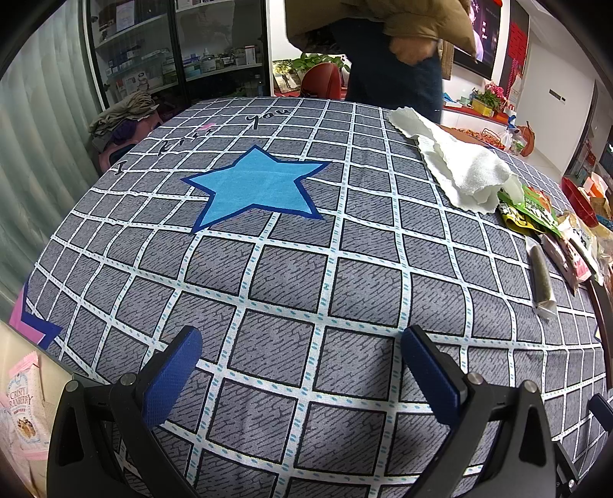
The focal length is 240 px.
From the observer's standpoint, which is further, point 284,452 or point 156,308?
point 156,308

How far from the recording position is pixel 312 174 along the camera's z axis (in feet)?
0.709

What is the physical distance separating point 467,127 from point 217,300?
6.589 ft

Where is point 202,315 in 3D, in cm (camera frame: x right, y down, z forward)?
(-5.8, 3.4, 12.9)

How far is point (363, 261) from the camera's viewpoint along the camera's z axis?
6.00 inches

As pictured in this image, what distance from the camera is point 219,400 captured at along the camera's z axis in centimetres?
10.0

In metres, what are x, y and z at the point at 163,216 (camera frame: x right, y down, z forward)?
(-0.122, -0.037, 0.183)

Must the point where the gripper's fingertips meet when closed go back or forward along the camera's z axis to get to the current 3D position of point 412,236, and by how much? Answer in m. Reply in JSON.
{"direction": "forward", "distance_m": 0.038}

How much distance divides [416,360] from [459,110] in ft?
6.094

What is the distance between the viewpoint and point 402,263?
15.2cm

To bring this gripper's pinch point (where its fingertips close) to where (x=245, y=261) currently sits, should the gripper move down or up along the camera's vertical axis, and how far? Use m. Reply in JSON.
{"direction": "up", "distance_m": 0.033}

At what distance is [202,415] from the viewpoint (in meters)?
0.092

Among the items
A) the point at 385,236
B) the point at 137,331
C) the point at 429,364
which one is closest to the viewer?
the point at 429,364

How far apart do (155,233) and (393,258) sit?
0.187 metres

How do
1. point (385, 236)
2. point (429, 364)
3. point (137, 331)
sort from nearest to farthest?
point (429, 364) < point (137, 331) < point (385, 236)

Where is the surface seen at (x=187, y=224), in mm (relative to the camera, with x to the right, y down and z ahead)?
(-92, -27, 175)

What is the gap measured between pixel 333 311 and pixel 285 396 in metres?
0.055

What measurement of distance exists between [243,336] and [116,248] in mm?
145

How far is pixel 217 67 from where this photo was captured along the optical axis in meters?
0.864

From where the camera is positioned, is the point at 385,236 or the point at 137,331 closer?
the point at 137,331

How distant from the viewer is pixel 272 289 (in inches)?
5.55

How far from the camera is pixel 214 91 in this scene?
1.038 metres

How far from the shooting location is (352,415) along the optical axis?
93 millimetres

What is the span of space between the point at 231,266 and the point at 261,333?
0.165 feet

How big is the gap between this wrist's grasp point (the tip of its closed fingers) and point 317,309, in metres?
0.011

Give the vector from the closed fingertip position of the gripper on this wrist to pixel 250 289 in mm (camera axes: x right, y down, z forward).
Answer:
(-31, -16, 10)

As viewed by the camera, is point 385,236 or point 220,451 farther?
point 385,236
